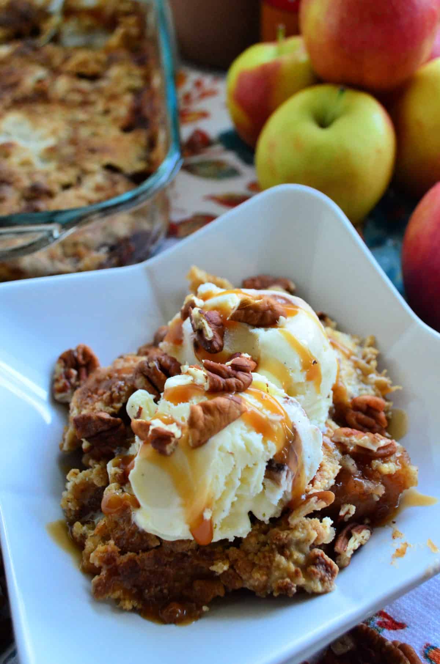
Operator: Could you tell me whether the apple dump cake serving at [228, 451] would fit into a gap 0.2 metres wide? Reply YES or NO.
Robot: YES
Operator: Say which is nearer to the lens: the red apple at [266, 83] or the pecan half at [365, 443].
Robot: pecan half
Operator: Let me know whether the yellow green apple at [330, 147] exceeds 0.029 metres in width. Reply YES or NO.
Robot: YES
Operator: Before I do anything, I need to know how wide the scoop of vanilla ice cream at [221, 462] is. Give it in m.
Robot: 0.062
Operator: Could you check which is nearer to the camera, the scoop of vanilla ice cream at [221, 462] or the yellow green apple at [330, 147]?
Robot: scoop of vanilla ice cream
